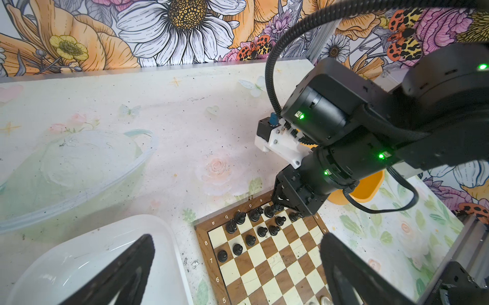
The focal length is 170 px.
Operator: left/right distance from the fingertips to the black chessman seen at 274,229
Robot: right: 0.07 metres
Operator: What do the fingertips have to move, sideways, up/down and forward/back, to reach the board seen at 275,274?
Robot: right: 0.06 metres; down: 0.22 metres; forward: 0.10 metres
Operator: gripper pushed 0.076 metres where it points... still short of the black chessman seen at 274,229? Reply YES or NO.
Robot: YES
